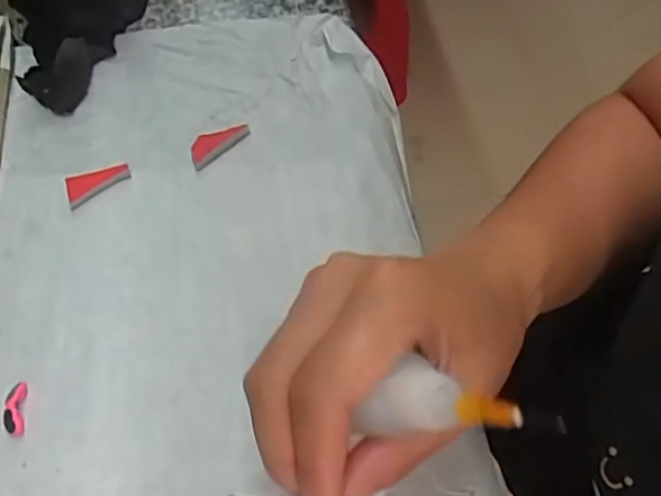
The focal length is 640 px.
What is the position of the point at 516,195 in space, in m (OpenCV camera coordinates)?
(0.087, -0.024, 0.316)

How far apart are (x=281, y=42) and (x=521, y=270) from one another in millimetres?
230

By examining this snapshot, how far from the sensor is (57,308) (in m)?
0.286

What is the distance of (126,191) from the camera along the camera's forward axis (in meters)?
0.331

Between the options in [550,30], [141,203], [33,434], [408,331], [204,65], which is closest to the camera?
[408,331]

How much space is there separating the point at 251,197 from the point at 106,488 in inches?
6.20

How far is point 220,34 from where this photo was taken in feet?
1.308

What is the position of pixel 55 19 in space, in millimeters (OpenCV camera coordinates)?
(-156, -128, 369)

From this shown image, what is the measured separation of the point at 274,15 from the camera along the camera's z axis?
41.9 cm

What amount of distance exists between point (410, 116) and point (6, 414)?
1506mm

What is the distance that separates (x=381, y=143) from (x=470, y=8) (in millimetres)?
1430

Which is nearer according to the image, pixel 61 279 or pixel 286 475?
pixel 286 475

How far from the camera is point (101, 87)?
37.7cm

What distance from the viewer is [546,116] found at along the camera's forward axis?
6.579 feet

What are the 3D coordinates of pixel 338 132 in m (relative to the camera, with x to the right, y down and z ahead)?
(0.004, -0.063, 0.364)

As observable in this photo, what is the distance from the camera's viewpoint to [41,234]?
1.030 ft

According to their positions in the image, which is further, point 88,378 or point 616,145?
point 616,145

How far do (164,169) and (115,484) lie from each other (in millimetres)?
166

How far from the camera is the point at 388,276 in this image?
0.581 feet

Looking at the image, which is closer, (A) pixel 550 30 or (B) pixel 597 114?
(B) pixel 597 114

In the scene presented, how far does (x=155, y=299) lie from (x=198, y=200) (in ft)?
0.202

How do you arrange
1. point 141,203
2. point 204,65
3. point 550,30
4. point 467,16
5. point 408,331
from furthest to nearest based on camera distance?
point 550,30 > point 467,16 > point 204,65 > point 141,203 > point 408,331

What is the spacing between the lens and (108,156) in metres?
0.343
